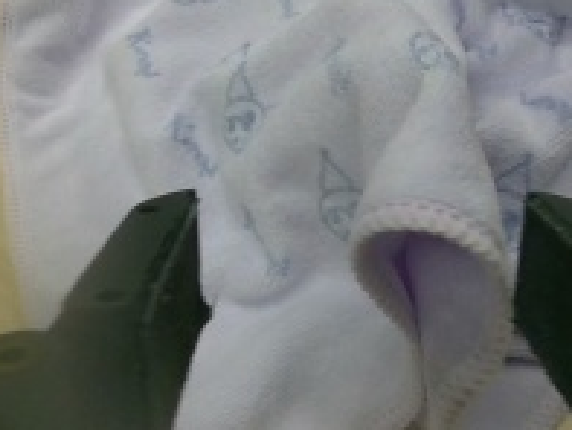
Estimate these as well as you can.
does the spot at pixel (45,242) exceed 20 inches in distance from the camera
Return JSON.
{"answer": false}

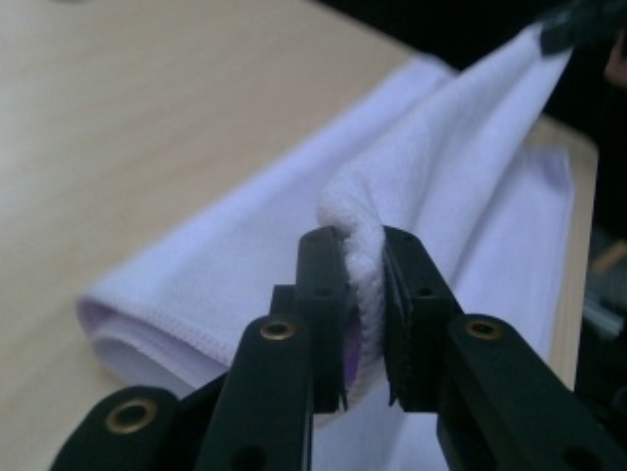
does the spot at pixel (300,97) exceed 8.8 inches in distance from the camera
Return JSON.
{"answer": true}

